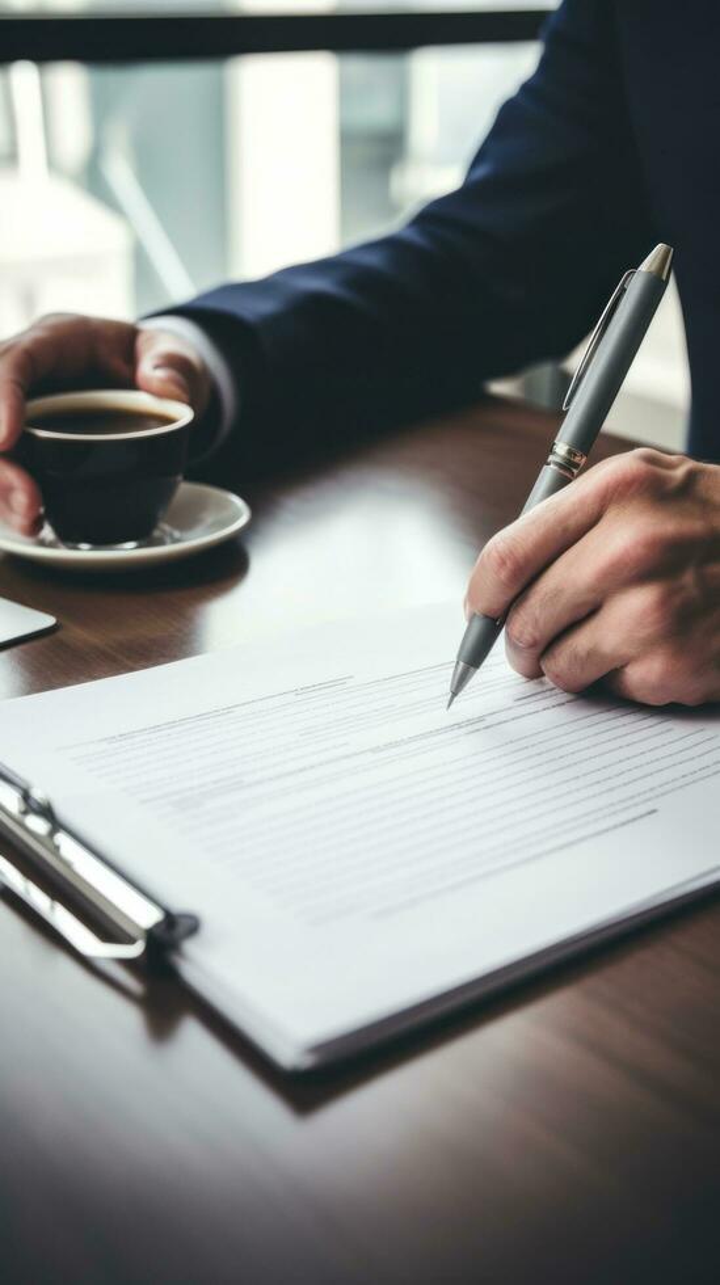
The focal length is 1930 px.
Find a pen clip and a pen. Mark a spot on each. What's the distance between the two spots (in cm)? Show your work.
Pen clip: pixel (597, 337), depth ≈ 56.1 cm
Pen: pixel (581, 415), depth ≈ 54.3 cm
Gap in the image plane ≈ 2.6 cm
Depth gap = 56.1 - 54.3 = 1.8 cm
Distance = √(gap in the image plane² + depth gap²) = √(2.6² + 1.8²) = 3.2 cm
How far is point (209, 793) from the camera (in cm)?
45.9
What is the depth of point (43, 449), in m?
0.58
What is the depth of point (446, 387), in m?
0.80
